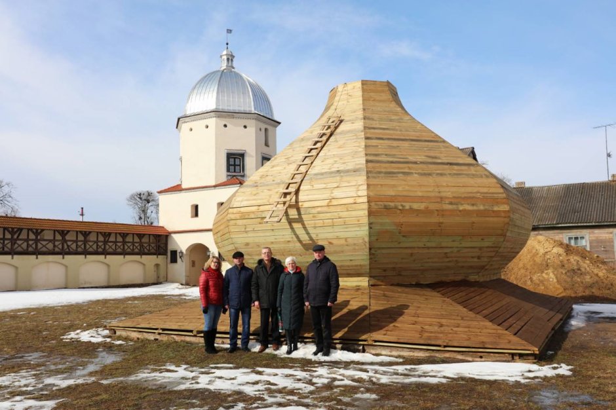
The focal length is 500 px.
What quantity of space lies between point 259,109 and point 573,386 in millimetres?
34440

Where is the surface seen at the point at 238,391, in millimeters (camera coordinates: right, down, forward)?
(-856, 2316, 6164)

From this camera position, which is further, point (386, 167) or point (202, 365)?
point (386, 167)

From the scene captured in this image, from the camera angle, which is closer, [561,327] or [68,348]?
[68,348]

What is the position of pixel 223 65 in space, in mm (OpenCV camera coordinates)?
(-7146, -11817, 42250)

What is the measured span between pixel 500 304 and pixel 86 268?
28.9 metres

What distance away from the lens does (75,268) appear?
31.9 metres

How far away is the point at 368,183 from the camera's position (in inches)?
412

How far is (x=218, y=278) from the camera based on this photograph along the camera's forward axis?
9219 millimetres

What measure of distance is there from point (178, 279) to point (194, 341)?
1085 inches

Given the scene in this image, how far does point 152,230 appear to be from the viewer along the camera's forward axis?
118ft

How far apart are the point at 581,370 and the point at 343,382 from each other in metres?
3.64

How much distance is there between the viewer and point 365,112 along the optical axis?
42.7 ft

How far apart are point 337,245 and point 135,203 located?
5898 centimetres

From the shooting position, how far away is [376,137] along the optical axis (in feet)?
39.4

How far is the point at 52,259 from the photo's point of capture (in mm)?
30828

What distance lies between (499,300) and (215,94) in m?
30.9

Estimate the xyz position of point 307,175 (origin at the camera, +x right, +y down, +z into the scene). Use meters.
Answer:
(-0.01, -0.68, 11.43)

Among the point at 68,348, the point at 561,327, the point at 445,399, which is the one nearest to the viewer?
the point at 445,399

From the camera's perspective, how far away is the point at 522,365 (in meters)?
7.59

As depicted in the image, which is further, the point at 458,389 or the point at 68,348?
the point at 68,348

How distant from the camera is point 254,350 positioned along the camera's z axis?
356 inches

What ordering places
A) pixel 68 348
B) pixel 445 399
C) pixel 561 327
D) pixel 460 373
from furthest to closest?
1. pixel 561 327
2. pixel 68 348
3. pixel 460 373
4. pixel 445 399
